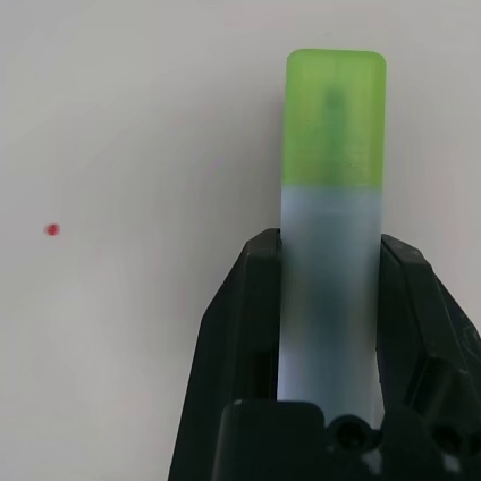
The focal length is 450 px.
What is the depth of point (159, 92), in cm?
15.4
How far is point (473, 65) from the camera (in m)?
0.15
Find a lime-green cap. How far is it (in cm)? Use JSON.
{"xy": [331, 116], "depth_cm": 10.7}
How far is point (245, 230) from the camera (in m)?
0.14
